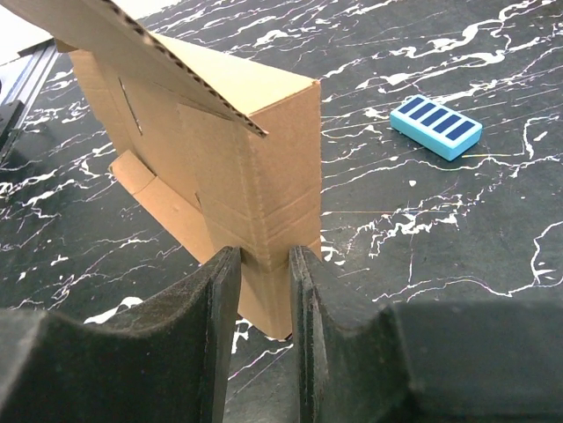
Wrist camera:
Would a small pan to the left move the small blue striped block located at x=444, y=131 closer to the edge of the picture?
yes
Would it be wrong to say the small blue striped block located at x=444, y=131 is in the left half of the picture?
yes
